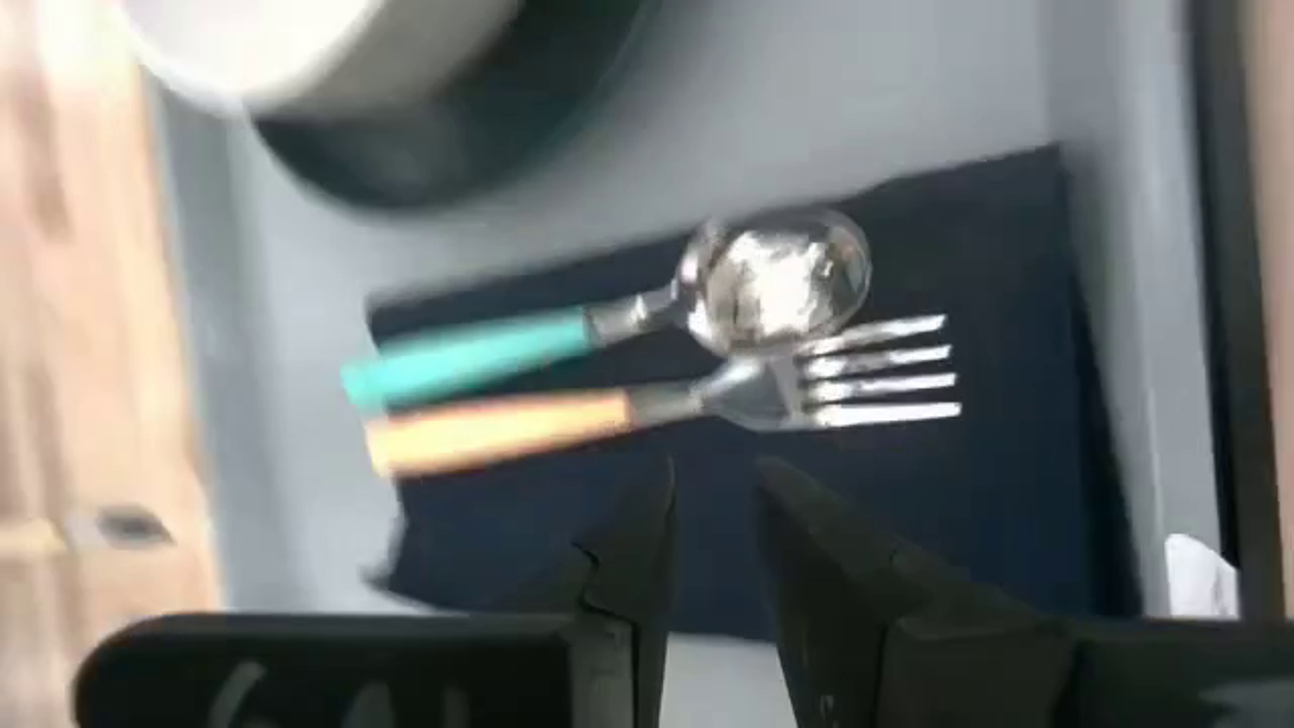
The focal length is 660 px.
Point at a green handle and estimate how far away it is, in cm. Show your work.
Pixel: (437, 365)
Edge pixels: (461, 328), (474, 387)
Size in pixels = sqrt((474 - 461)^2 + (387 - 328)^2) = 60 px
True size ≈ 2.1 cm
Distance from the camera = focal length * true size / size in pixels = 660 * 2.1 / 60 = 23.1 cm
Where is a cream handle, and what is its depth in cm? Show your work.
Pixel: (474, 433)
Edge pixels: (495, 400), (504, 460)
Size in pixels = sqrt((504 - 495)^2 + (460 - 400)^2) = 61 px
True size ≈ 1.9 cm
Distance from the camera = focal length * true size / size in pixels = 660 * 1.9 / 61 = 20.6 cm
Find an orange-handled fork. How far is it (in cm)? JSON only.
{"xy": [783, 393], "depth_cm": 16.8}
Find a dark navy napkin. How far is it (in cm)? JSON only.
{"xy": [973, 482], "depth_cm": 14.6}
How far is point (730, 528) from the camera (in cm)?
17.9
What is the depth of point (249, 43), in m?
0.16
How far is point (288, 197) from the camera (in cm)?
26.8
